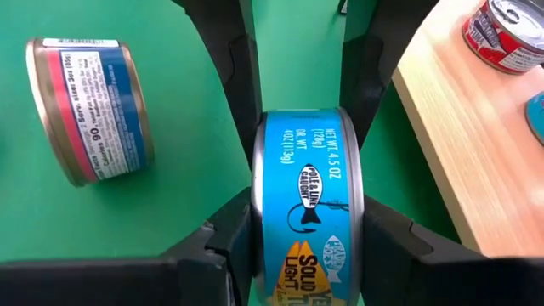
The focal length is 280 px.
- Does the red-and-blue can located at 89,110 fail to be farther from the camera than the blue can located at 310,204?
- no
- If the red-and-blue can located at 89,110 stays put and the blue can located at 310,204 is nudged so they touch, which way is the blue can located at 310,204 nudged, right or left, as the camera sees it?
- left
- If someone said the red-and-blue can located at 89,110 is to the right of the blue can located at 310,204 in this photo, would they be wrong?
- yes
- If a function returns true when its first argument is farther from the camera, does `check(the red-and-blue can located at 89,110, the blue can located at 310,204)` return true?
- yes
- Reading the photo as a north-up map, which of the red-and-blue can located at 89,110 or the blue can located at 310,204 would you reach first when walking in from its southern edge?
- the blue can
